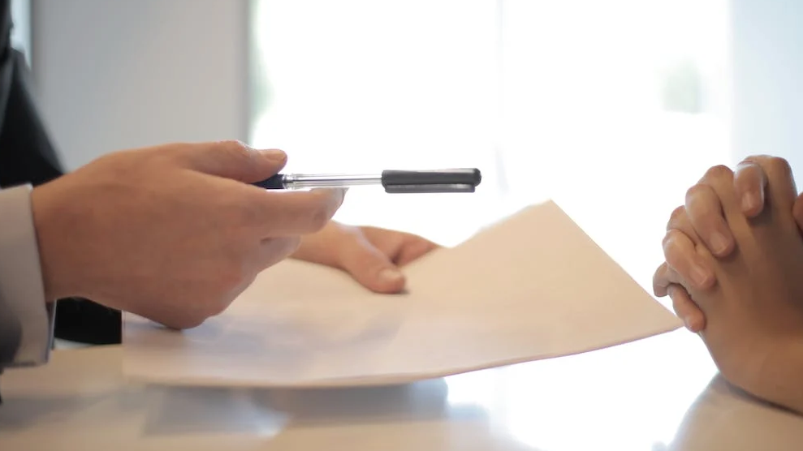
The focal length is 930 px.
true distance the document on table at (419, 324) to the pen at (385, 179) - 8 centimeters
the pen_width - 1 centimeter
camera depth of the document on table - 46 centimeters
